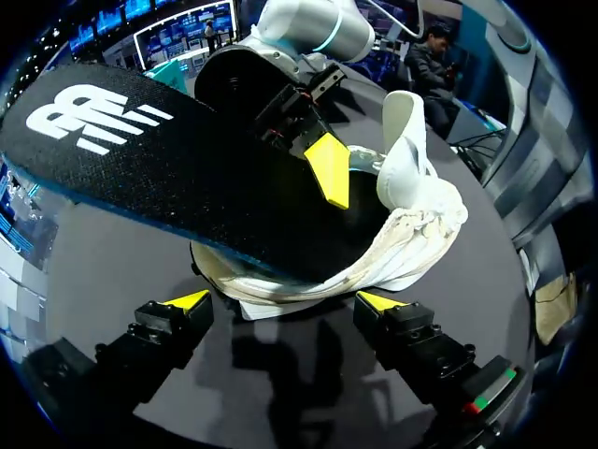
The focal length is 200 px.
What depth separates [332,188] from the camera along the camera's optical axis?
0.320ft

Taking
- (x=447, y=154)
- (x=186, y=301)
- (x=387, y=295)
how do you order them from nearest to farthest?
(x=186, y=301), (x=387, y=295), (x=447, y=154)

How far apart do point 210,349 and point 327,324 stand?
4.55 inches

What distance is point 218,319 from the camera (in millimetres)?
167

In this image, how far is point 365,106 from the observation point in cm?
38.7

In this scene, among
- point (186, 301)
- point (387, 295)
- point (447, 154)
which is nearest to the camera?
point (186, 301)

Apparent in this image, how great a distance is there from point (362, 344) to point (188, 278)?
0.624 ft

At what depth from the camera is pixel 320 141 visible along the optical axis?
0.108 m

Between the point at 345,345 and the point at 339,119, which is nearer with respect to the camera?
the point at 345,345

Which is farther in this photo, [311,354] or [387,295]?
[387,295]

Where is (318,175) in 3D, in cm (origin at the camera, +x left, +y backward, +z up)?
(-1.3, -10.3, 2.6)

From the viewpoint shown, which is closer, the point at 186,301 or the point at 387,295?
the point at 186,301

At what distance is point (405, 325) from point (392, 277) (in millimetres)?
89

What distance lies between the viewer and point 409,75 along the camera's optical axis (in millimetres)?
1056

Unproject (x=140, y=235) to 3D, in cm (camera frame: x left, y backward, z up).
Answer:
(21.1, -21.4, -1.6)

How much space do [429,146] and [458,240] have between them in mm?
217

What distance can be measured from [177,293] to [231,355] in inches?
3.47

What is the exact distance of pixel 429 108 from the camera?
99.0cm

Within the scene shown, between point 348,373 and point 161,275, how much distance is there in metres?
0.224

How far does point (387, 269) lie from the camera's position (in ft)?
0.439

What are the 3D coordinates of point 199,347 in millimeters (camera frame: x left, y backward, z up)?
(92, -150, -121)

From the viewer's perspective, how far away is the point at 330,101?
39.1 centimetres

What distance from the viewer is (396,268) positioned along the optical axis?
0.139 metres
